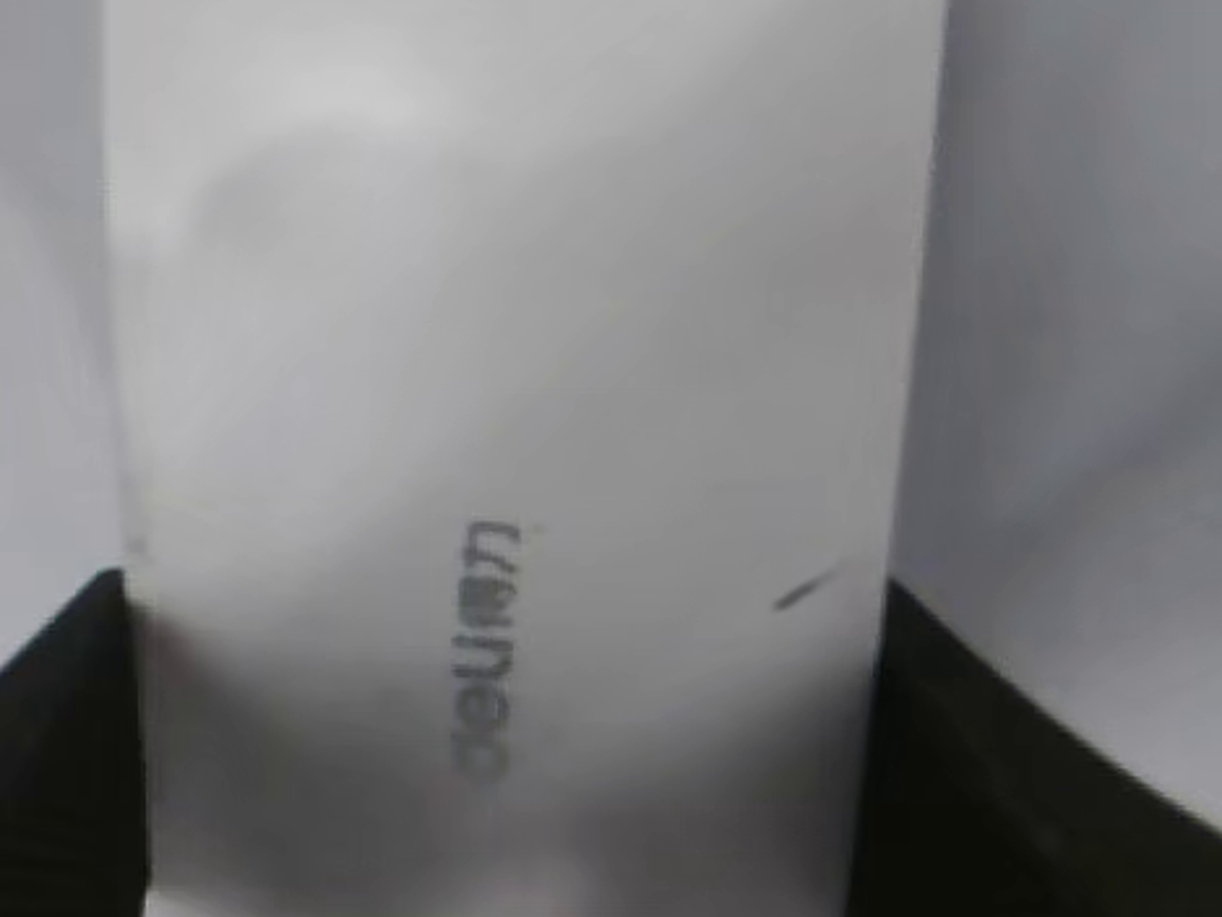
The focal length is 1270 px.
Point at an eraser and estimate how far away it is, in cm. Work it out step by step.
Position in the image: (519, 376)
Opposite edges: (126, 427), (902, 427)
Apparent size = 902 − 126 = 776 px
True size ≈ 5.9 cm
Depth = focal length × true size ÷ apparent size = 1270 × 5.9 ÷ 776 = 9.7 cm
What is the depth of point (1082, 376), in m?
0.135
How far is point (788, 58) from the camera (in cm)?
8.8
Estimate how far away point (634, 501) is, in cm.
9.4
